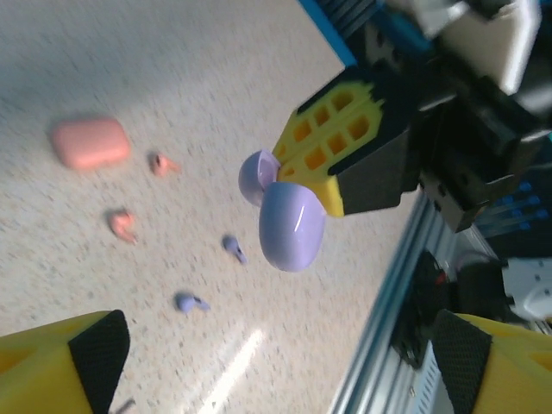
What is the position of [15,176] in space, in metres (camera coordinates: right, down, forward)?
(-0.211, -0.024, 0.269)

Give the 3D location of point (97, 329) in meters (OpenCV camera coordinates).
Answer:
(-0.044, 0.030, 0.082)

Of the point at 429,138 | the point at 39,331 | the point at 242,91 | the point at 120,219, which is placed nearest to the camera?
the point at 39,331

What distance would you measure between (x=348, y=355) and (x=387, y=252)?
7.22 inches

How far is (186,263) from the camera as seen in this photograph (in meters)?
0.33

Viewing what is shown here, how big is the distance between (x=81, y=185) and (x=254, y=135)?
215 millimetres

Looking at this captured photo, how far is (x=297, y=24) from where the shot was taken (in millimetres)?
574

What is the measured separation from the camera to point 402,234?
0.57m

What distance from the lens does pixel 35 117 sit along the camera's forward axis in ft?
0.95

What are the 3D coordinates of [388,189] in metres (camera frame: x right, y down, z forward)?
(0.055, -0.008, 0.163)

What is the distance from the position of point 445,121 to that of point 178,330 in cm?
27.8

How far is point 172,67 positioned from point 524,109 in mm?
368

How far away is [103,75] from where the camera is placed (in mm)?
339

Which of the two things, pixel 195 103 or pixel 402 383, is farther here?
pixel 402 383

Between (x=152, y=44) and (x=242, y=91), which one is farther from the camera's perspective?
(x=242, y=91)

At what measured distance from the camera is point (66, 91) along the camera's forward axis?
1.025 feet

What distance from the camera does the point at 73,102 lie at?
0.31 m

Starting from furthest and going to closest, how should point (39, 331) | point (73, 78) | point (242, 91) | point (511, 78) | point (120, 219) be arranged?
point (242, 91)
point (73, 78)
point (120, 219)
point (511, 78)
point (39, 331)

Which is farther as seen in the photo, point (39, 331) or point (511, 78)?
point (511, 78)

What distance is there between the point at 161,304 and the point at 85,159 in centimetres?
14.4

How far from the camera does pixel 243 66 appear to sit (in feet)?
1.52

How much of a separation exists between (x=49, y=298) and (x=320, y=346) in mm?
286

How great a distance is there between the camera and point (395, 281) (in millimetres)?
523
